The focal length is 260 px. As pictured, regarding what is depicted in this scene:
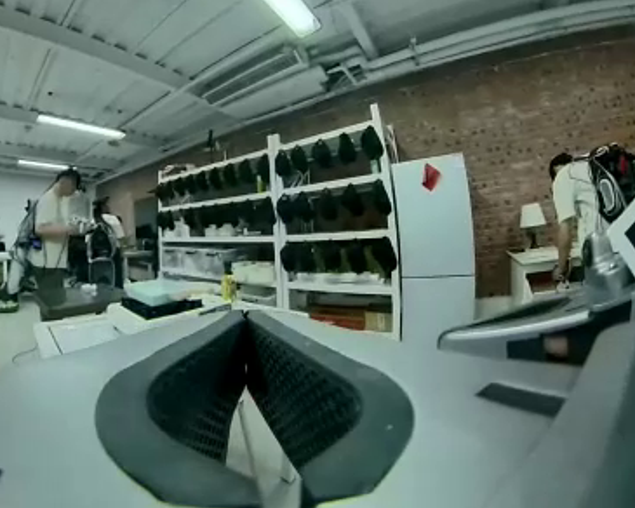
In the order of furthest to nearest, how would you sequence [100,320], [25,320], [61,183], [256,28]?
1. [25,320]
2. [256,28]
3. [61,183]
4. [100,320]

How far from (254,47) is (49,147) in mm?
4967

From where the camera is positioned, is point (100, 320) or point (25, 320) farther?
point (25, 320)

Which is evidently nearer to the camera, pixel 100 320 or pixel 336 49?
pixel 100 320

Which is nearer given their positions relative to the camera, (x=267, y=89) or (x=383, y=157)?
(x=383, y=157)

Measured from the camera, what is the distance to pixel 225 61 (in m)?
2.04

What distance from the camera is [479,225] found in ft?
8.27

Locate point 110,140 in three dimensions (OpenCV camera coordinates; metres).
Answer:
(-3.275, -1.712, 3.047)

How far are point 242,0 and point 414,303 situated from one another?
283.4 cm

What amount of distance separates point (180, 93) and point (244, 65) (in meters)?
0.86

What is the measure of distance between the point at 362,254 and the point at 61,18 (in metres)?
3.33

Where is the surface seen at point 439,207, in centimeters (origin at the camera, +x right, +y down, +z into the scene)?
(93.1, -31.1, 200.0)

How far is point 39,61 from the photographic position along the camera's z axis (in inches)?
47.91

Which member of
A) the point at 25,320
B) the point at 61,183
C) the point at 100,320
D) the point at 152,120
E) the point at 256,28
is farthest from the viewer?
the point at 152,120

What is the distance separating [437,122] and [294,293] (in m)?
2.33

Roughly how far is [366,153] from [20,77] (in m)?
4.01

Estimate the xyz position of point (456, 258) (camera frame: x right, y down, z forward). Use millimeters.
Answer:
(1042, 65, 2012)

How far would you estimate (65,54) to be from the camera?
1.31 m

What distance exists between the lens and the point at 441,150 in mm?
2505

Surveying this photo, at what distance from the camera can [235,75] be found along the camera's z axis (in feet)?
7.56

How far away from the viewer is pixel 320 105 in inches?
113.73

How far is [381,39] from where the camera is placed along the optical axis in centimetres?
223.1

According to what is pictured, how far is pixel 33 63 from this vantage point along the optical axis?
120.2 cm
